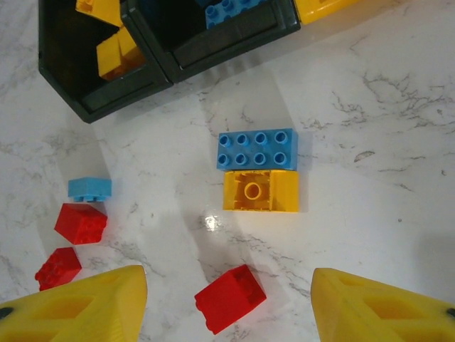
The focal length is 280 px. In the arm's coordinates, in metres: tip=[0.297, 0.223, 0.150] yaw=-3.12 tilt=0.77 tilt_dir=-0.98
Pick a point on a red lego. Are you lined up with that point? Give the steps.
Red lego: pixel (236, 292)
Where the gripper would land if lowered straight down: (311, 252)
Error right in the image ≈ -0.049 m
Error up in the image ≈ -0.027 m
Image right, in the arm's axes = (cos(yaw), sin(yaw)) = (cos(-3.12), sin(-3.12)) = (-1.000, -0.022)
Image up, in the arm's axes = (-sin(yaw), cos(yaw)) = (0.022, -1.000)
Move = error right × image right + error up × image up = -0.049 × (-1.000, -0.022) + (-0.027) × (0.022, -1.000) = (0.048, 0.028) m
Goal = tip + move = (0.297, 0.223) + (0.048, 0.028) = (0.345, 0.251) m
Length of the move = √(0.048² + 0.028²) = 0.056 m
Lined up (within 0.02 m)? 0.056 ≥ 0.02, so no
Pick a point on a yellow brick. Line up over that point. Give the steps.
Yellow brick: pixel (263, 190)
Where the gripper would land if lowered straight down: (311, 252)
Error right in the image ≈ -0.030 m
Error up in the image ≈ 0.047 m
Image right, in the arm's axes = (cos(yaw), sin(yaw)) = (cos(-3.12), sin(-3.12)) = (-1.000, -0.022)
Image up, in the arm's axes = (-sin(yaw), cos(yaw)) = (0.022, -1.000)
Move = error right × image right + error up × image up = -0.030 × (-1.000, -0.022) + 0.047 × (0.022, -1.000) = (0.031, -0.046) m
Goal = tip + move = (0.297, 0.223) + (0.031, -0.046) = (0.328, 0.177) m
Length of the move = √(0.031² + (-0.046)²) = 0.055 m
Already lined up (within 0.02 m)? 0.055 ≥ 0.02, so no
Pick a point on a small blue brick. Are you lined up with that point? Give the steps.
Small blue brick: pixel (271, 149)
Where the gripper would land if lowered straight down: (311, 252)
Error right in the image ≈ -0.022 m
Error up in the image ≈ 0.078 m
Image right, in the arm's axes = (cos(yaw), sin(yaw)) = (cos(-3.12), sin(-3.12)) = (-1.000, -0.022)
Image up, in the arm's axes = (-sin(yaw), cos(yaw)) = (0.022, -1.000)
Move = error right × image right + error up × image up = -0.022 × (-1.000, -0.022) + 0.078 × (0.022, -1.000) = (0.024, -0.078) m
Goal = tip + move = (0.297, 0.223) + (0.024, -0.078) = (0.321, 0.145) m
Length of the move = √(0.024² + (-0.078)²) = 0.082 m
Lined up (within 0.02 m)? 0.082 ≥ 0.02, so no
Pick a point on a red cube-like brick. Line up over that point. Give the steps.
Red cube-like brick: pixel (62, 266)
Where the gripper would land if lowered straight down: (311, 252)
Error right in the image ≈ -0.266 m
Error up in the image ≈ -0.025 m
Image right, in the arm's axes = (cos(yaw), sin(yaw)) = (cos(-3.12), sin(-3.12)) = (-1.000, -0.022)
Image up, in the arm's axes = (-sin(yaw), cos(yaw)) = (0.022, -1.000)
Move = error right × image right + error up × image up = -0.266 × (-1.000, -0.022) + (-0.025) × (0.022, -1.000) = (0.265, 0.031) m
Goal = tip + move = (0.297, 0.223) + (0.265, 0.031) = (0.562, 0.254) m
Length of the move = √(0.265² + 0.031²) = 0.267 m
Already lined up (within 0.02 m)? 0.267 ≥ 0.02, so no
